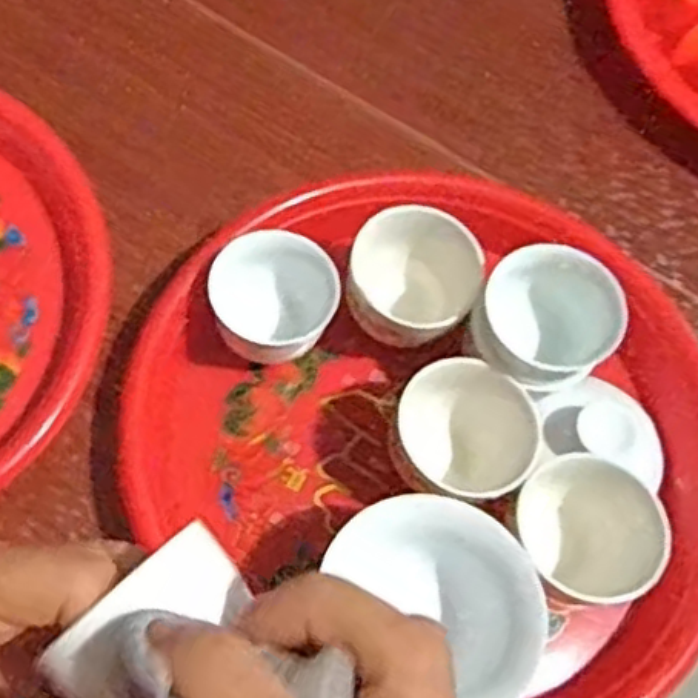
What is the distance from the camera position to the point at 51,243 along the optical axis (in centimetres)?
42.5

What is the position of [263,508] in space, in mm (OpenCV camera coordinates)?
(-38, 68, 398)

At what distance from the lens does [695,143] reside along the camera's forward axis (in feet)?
1.64

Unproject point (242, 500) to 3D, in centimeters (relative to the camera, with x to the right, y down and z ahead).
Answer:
(-4.7, 6.5, 39.8)

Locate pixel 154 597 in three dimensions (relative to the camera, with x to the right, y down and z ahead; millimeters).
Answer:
(-48, 61, 224)

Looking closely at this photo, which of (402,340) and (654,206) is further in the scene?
(654,206)

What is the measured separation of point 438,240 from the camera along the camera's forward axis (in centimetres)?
43.9

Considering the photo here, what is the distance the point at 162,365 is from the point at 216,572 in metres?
0.17

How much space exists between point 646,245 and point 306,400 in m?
0.19

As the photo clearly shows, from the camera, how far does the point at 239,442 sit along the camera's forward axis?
406 mm

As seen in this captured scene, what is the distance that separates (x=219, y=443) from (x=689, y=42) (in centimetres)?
31.8

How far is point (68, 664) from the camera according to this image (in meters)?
0.22

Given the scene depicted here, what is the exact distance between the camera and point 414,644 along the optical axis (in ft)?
0.67

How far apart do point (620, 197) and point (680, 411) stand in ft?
0.41

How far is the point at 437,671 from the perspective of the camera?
8.18 inches

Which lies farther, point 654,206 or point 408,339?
point 654,206

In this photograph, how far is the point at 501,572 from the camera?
35.6 cm

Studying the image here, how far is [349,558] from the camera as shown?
0.35 metres

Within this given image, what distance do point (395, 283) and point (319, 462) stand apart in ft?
0.30

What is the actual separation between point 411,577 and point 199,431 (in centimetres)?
11.1
